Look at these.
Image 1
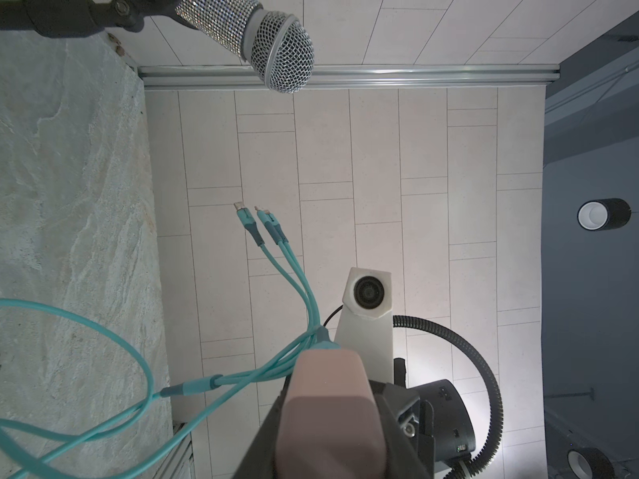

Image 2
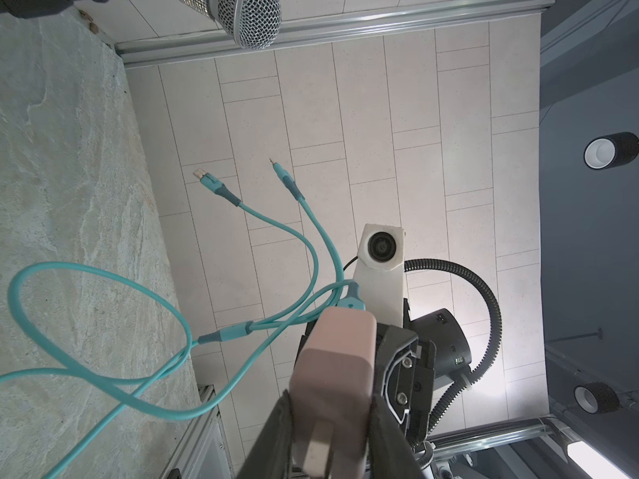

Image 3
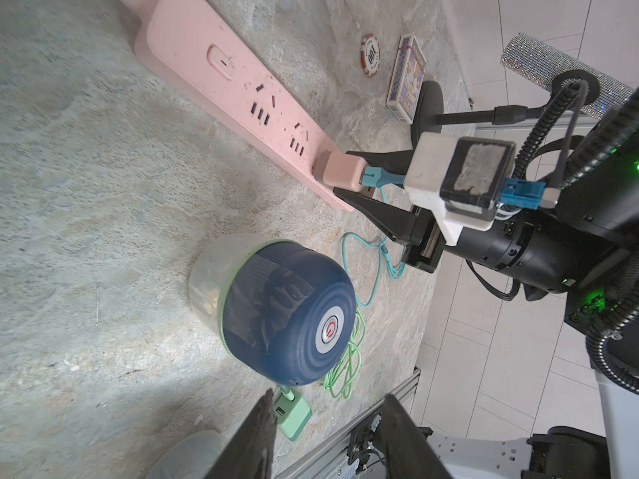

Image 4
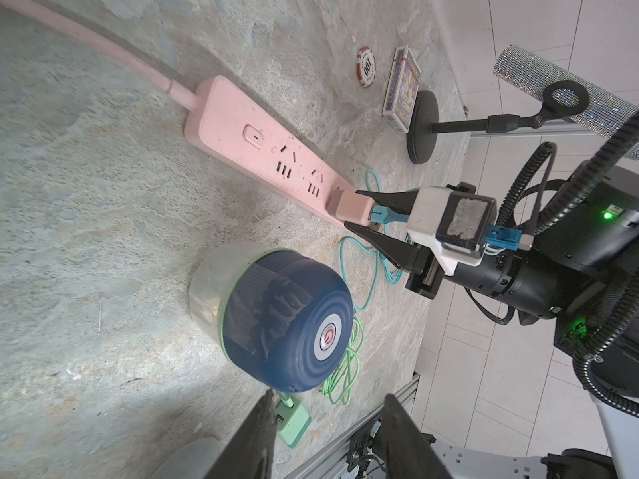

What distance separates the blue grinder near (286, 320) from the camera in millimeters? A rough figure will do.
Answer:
147 mm.
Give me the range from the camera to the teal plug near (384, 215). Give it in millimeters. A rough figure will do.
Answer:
274 mm.
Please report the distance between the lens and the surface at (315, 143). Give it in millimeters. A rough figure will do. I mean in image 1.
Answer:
627 mm.
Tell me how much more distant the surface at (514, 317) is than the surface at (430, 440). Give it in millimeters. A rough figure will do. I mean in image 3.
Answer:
217 mm.
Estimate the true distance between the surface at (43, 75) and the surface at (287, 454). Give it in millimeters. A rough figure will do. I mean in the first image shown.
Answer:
473 mm.
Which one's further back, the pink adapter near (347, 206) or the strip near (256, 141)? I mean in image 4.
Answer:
The pink adapter.
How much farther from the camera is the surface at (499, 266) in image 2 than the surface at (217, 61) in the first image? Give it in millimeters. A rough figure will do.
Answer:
133 mm.
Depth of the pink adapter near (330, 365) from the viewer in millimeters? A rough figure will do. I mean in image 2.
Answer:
81 mm.
